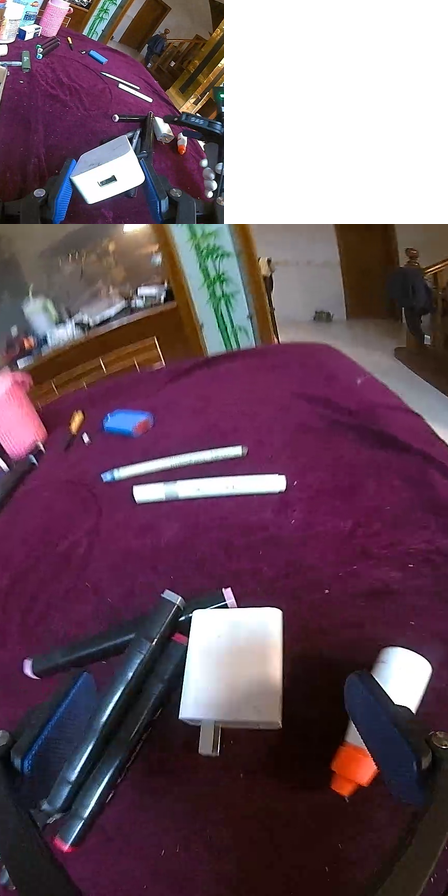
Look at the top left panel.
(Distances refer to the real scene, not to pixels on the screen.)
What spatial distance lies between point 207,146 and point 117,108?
21.8cm

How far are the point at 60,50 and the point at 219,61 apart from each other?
6.980 feet

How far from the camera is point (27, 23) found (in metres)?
0.397

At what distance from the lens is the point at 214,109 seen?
2.435 m

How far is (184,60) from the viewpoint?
11.253ft

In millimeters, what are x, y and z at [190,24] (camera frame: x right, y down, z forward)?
(2617, -2932, 4266)

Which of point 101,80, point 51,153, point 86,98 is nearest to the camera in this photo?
point 51,153

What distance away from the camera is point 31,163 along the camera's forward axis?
17.2 cm

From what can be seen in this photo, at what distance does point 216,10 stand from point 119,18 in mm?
4205

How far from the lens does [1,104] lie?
20.6cm

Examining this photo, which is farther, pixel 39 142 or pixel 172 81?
pixel 172 81

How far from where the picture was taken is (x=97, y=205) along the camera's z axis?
17.6 cm

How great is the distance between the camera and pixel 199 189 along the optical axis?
30.6cm

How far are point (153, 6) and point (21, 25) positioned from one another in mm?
5093

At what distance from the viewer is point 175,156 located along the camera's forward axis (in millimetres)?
358

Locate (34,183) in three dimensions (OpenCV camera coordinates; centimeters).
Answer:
(-9.0, 8.2, 15.5)

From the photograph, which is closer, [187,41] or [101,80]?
[101,80]

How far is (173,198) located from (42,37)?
55.1 cm

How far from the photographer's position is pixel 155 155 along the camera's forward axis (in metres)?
0.318

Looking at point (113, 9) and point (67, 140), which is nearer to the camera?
point (67, 140)

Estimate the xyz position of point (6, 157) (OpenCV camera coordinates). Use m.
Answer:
(-0.129, 0.054, 0.156)

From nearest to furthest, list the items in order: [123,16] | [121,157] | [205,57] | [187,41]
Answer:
[121,157] < [123,16] < [205,57] < [187,41]

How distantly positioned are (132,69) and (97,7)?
0.917 m
